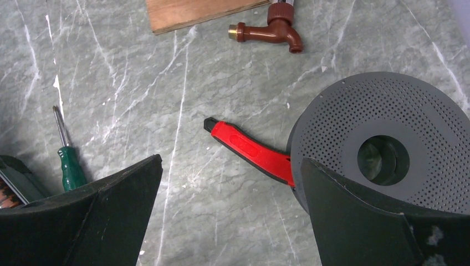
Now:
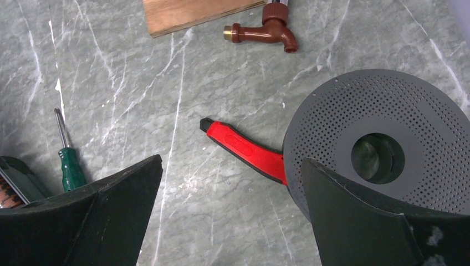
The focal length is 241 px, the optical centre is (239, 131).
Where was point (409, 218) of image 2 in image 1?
on the gripper
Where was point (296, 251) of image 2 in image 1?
[300, 251]
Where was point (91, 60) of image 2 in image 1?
[91, 56]
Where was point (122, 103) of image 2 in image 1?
[124, 101]
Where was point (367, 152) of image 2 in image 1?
[370, 153]
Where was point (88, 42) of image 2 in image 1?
[88, 38]
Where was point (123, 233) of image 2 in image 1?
on the gripper
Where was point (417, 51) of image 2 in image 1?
[419, 54]
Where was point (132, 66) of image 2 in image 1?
[133, 63]
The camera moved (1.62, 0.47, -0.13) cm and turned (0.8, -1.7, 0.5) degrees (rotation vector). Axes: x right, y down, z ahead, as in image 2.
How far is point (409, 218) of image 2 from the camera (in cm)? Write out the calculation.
Same point in image 1: it moves with the camera, so can't triangulate
Estimated depth ≈ 5.5 cm
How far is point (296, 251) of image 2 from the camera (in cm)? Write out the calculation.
Same point in image 1: (300, 251)
Lens distortion: small
With the camera's turn undone = (300, 251) rotated by (-0.8, 1.7, -0.5) degrees = (309, 256)
Disparity in x = 309 − 296 = 13 px
Pixels from centre = 309 − 239 = 70 px
Depth = (focal length × move right − pixels from centre × move ahead) ÷ disparity = (241 × 1.62 − 70 × (-0.13)) ÷ 13 = (390.42 − (-9.1)) ÷ 13 = 399.52 ÷ 13 = 30.7 cm
